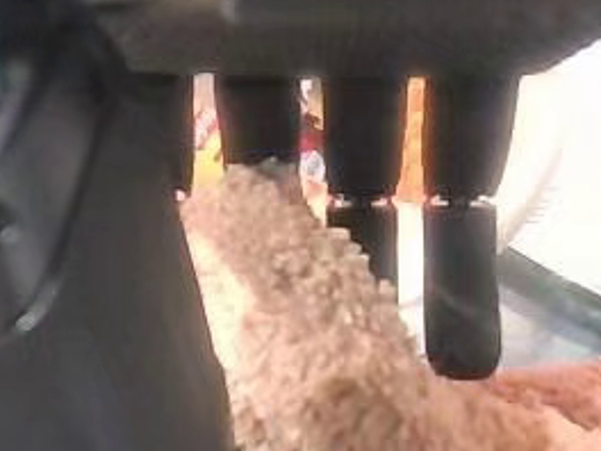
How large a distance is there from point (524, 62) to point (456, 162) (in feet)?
0.158

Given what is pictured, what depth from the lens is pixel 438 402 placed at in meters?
0.078

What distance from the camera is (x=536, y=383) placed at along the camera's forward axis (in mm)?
115

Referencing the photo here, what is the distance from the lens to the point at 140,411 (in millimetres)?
62

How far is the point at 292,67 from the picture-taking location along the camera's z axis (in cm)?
7.7

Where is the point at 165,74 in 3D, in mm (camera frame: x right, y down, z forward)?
(-16, -18, 80)

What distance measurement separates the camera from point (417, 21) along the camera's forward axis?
0.064m

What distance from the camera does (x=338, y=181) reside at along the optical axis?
0.460ft

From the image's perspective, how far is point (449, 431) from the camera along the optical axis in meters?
0.077

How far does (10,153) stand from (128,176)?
0.036 feet

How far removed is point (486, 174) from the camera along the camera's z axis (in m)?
0.129

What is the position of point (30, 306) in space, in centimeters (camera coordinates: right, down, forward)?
(-2.1, 0.6, 5.3)

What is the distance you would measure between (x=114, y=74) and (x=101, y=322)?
2.1 centimetres

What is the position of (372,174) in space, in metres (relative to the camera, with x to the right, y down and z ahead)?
(0.014, -0.010, 0.137)

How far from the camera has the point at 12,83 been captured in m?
0.051
